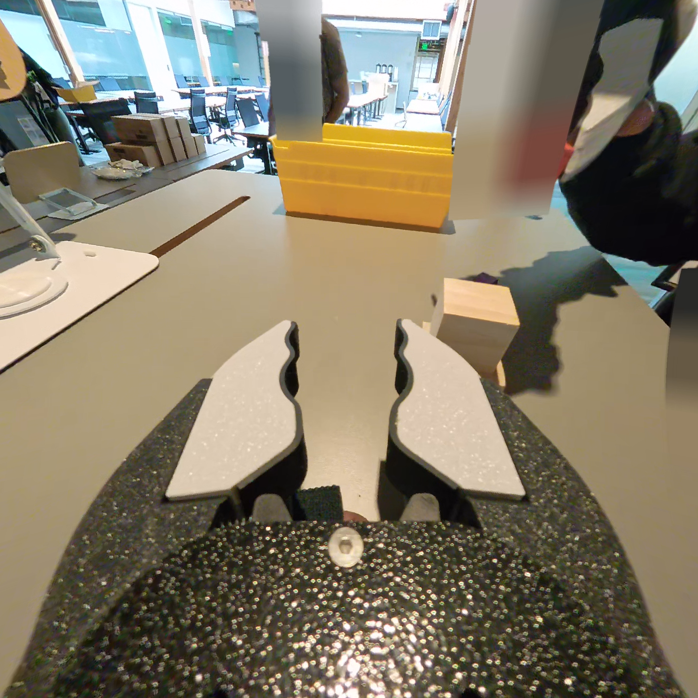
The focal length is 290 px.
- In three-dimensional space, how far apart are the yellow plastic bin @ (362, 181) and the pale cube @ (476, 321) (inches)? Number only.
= 14.8
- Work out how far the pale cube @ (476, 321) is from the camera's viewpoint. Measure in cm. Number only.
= 15.3
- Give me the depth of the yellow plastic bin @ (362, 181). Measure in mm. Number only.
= 442
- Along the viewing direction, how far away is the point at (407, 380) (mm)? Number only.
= 97
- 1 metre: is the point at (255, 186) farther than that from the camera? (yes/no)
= No.
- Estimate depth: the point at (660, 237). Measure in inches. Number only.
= 13.1
